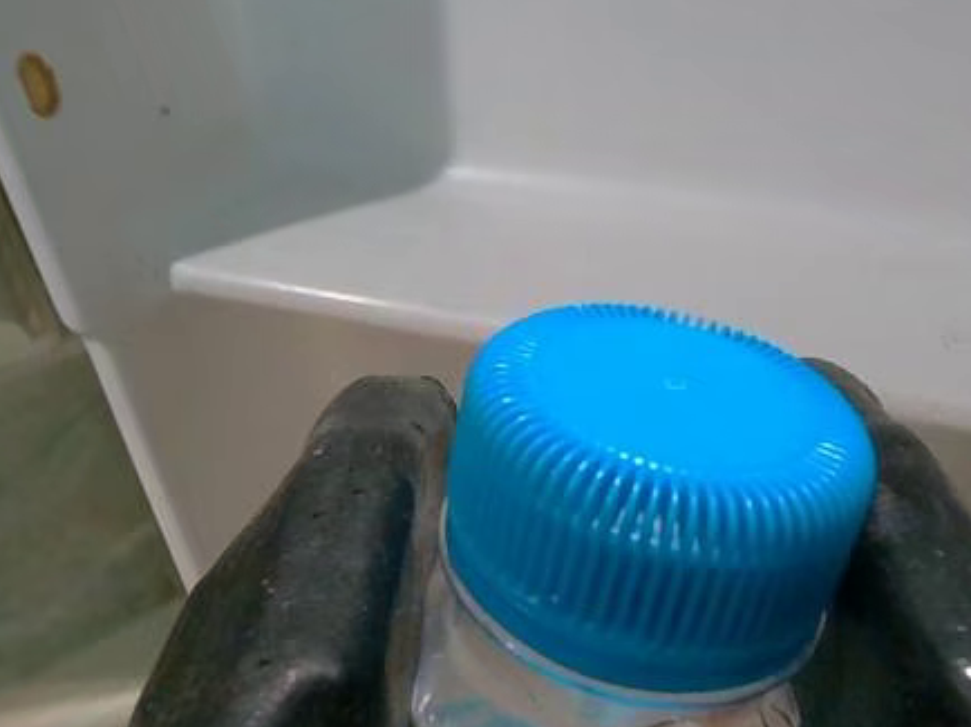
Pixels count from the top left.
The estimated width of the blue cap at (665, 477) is 3.0 cm.
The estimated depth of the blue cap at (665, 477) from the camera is 6.0 cm.
